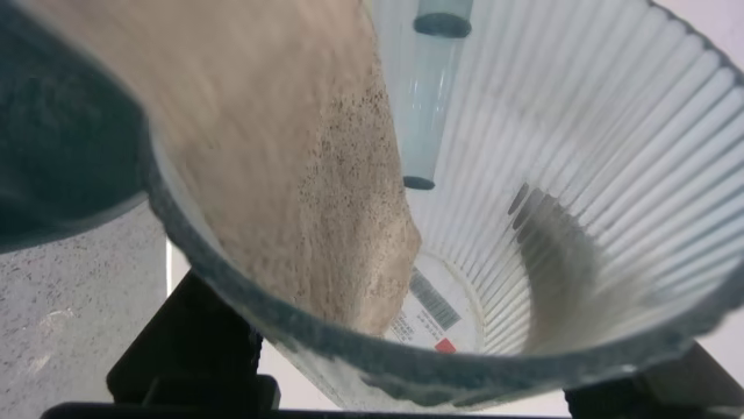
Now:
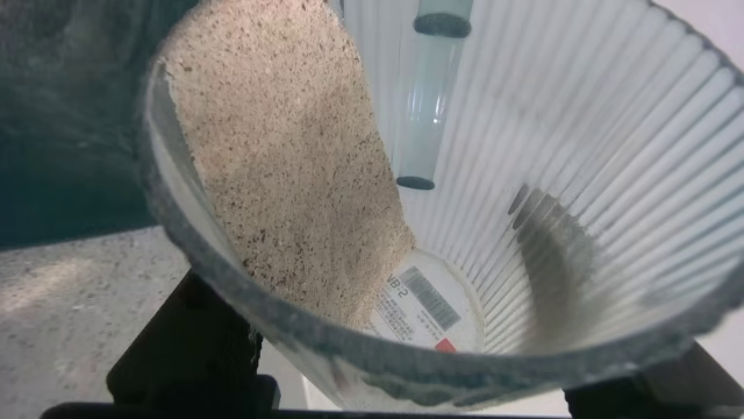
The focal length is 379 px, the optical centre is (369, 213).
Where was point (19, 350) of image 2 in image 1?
out of view
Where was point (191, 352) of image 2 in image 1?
on the gripper
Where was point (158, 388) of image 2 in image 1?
on the gripper
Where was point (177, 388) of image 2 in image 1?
on the gripper
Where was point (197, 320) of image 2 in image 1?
on the gripper
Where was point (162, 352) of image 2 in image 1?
on the gripper
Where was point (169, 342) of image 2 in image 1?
on the gripper
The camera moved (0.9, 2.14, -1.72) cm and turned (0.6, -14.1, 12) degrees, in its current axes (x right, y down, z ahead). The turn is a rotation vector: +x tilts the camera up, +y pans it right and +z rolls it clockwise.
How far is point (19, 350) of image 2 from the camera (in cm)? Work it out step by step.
Match in image 1: out of view, so can't triangulate
Depth by eye ≈ 16.7 cm
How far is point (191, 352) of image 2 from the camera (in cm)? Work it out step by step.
Match in image 1: it moves with the camera, so can't triangulate
Depth by eye ≈ 6.8 cm
